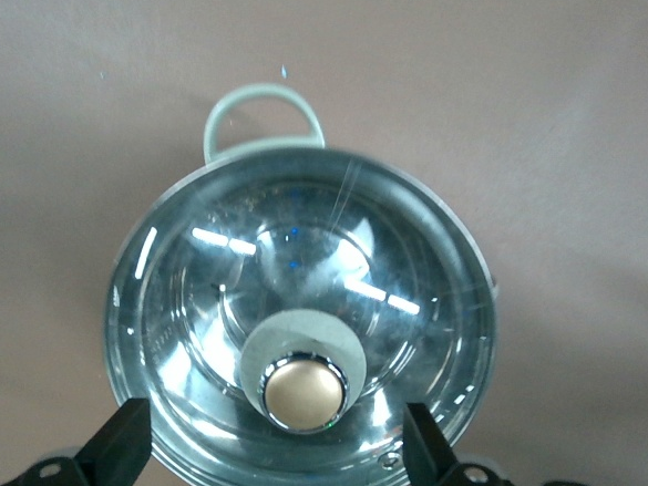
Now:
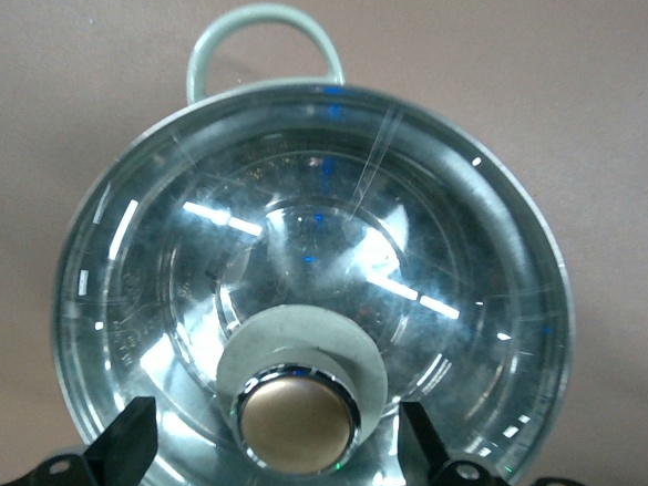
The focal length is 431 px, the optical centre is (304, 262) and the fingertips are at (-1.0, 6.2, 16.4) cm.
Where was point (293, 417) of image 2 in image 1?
[302, 390]
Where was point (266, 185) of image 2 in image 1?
[259, 212]
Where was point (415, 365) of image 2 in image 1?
[385, 352]
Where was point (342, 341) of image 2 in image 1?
[332, 334]
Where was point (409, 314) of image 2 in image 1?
[379, 312]
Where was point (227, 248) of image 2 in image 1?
[228, 264]
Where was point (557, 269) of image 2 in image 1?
[483, 274]
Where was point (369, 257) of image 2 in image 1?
[344, 265]
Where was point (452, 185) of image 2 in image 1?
[407, 214]
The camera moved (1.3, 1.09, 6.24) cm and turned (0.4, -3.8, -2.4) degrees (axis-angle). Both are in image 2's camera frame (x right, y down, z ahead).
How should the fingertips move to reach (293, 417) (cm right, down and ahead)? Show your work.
Match in image 1: (302, 390)
Lens distortion: small
With the camera's turn undone = (302, 390) rotated by (-0.4, 3.8, 2.4) degrees = (325, 394)
Disparity in x = 325 - 293 = 32 px
Pixels from centre = 325 - 304 = 21 px
Depth = (focal length * move right - pixels from centre * move ahead) / disparity = (431 * 1.3 - 21 * 6.24) / 32 = (560.3 - 131.04) / 32 = 429.26 / 32 = 13.4 cm
Right of the camera = (x - centre x) * depth / focal length = (293 - 304) * 13.4 / 431 = -0.3 cm
Down from the camera = (y - centre y) * depth / focal length = (417 - 262) * 13.4 / 431 = 4.8 cm
Offset = (right, down, depth) - fingertips = (-0.3, 4.8, 13.4) - (-1.0, 6.2, 16.4) = (0.7, -1.4, -3.0) cm
Between the fingers? maybe
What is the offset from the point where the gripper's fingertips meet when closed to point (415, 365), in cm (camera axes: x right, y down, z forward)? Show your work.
Match in image 1: (385, 352)
Lens distortion: small
With the camera's turn undone = (385, 352) rotated by (-0.4, 3.8, 2.4) degrees = (411, 360)
Disparity in y = 360 - 365 = -5 px, too small to triangulate
Depth ~ 27.0 cm
Right of the camera = (x - centre x) * depth / focal length = (415 - 304) * 27.0 / 431 = 7.0 cm
Down from the camera = (y - centre y) * depth / focal length = (365 - 262) * 27.0 / 431 = 6.5 cm
Offset = (right, down, depth) - fingertips = (7.0, 6.5, 27.0) - (-1.0, 6.2, 16.4) = (8.0, 0.3, 10.6) cm
Between the fingers? no
